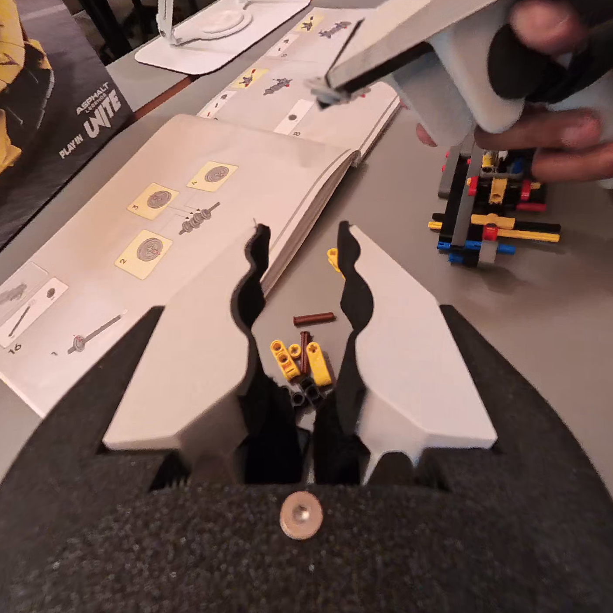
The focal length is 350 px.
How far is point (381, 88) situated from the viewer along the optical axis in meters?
0.310

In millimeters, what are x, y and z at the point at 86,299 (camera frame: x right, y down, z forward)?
(-154, -6, 247)

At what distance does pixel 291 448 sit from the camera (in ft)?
0.566

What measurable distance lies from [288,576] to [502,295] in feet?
0.625

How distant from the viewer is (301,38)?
39.4 cm

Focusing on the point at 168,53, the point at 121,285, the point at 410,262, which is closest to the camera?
the point at 410,262

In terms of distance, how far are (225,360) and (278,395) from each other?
0.364ft

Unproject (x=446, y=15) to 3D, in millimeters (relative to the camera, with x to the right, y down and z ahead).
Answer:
(44, -92, 102)

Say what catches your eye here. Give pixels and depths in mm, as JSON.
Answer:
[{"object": "partial chassis", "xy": [487, 214], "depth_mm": 221}]

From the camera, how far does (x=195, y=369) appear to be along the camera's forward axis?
78 mm

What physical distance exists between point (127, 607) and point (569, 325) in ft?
0.686

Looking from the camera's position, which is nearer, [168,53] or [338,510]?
[338,510]

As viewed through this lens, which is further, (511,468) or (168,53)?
(168,53)

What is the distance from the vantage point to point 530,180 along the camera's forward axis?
19.8 centimetres

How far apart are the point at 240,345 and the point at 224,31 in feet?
1.712

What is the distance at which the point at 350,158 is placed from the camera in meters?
0.255

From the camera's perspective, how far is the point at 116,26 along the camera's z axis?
1573mm

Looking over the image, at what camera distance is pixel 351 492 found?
5.6cm
